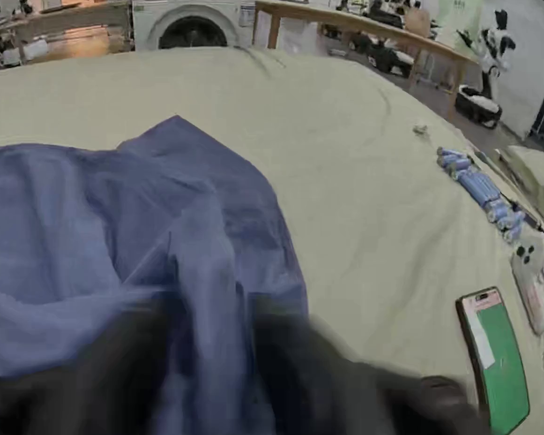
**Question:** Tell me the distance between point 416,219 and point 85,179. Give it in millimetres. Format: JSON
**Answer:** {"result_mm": 371}

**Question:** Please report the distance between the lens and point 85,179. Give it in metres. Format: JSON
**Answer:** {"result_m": 0.210}

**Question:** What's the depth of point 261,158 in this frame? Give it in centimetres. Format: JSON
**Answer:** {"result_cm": 32.9}

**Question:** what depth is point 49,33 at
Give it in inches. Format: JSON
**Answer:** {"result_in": 32.6}

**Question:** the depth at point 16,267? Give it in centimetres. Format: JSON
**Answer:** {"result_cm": 15.0}

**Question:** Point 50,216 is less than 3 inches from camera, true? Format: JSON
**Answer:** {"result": false}

